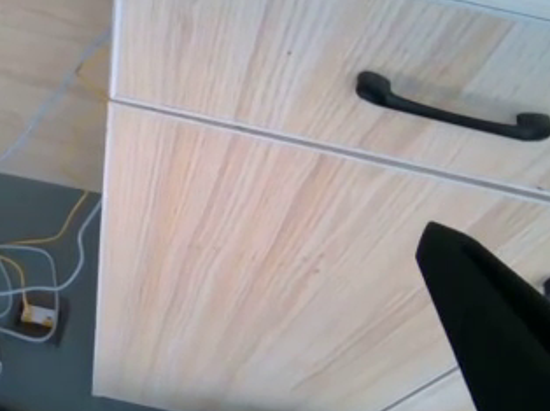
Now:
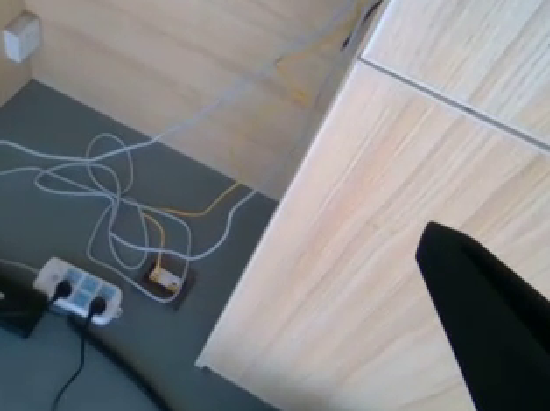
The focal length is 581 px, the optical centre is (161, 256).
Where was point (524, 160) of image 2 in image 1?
[310, 162]
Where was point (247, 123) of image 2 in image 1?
[75, 133]
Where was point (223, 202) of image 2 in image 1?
[75, 217]
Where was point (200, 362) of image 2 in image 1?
[96, 393]
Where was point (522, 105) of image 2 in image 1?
[287, 114]
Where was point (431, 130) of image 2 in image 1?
[211, 152]
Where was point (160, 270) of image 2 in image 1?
[30, 308]
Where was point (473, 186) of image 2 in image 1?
[273, 194]
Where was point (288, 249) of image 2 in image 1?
[126, 284]
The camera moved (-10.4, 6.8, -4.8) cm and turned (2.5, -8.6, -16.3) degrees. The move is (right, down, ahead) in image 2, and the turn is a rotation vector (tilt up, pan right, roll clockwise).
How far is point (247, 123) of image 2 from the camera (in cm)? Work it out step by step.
In image 1: (75, 133)
Lens distortion: small
Without the rotation = (75, 133) rotated by (-2.5, 8.6, 16.3) degrees = (196, 153)
Disparity in x = 196 - 247 = -51 px
Pixels from centre = 196 - 161 = 35 px
Depth = (focal length * move right - pixels from centre * move ahead) / disparity = (581 * (-10.4) - 35 * (-4.8)) / (-51) = (-6042.4 - (-168)) / (-51) = -5874.4 / (-51) = 115.2 cm
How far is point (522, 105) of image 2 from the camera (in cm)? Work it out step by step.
In image 1: (287, 114)
Lens distortion: small
Without the rotation = (287, 114) rotated by (-2.5, 8.6, 16.3) degrees = (413, 189)
Disparity in x = 413 - 522 = -109 px
Pixels from centre = 413 - 161 = 252 px
Depth = (focal length * move right - pixels from centre * move ahead) / disparity = (581 * (-10.4) - 252 * (-4.8)) / (-109) = (-6042.4 - (-1209.6)) / (-109) = -4832.8 / (-109) = 44.3 cm
